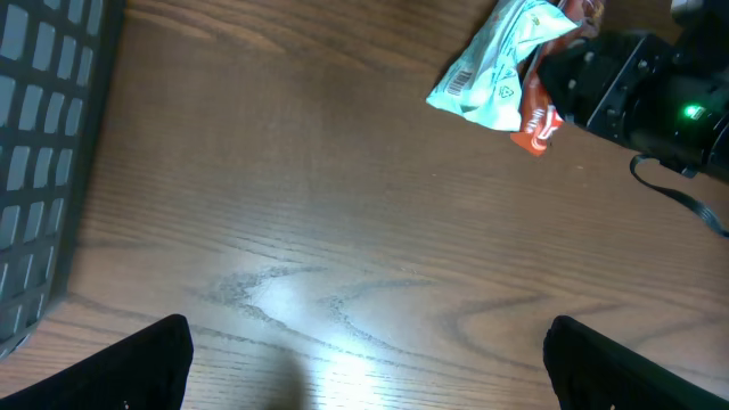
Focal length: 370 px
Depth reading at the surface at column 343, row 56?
321 millimetres from the camera.
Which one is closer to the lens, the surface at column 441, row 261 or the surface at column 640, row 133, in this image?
The nearer one is the surface at column 640, row 133.
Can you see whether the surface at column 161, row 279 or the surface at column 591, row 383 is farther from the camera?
The surface at column 161, row 279 is the farther one.
